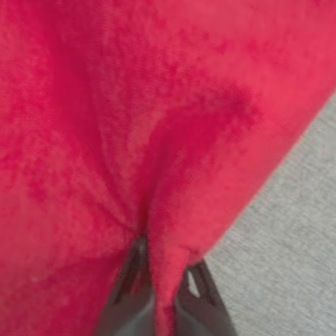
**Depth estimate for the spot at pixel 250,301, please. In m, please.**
around 0.154 m

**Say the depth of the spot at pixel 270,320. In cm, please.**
around 15.5 cm

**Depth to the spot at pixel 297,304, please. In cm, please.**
around 15.8 cm

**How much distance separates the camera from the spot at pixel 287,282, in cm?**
around 15.8 cm

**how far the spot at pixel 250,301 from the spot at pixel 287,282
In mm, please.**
around 18 mm

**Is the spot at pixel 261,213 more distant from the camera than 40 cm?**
no

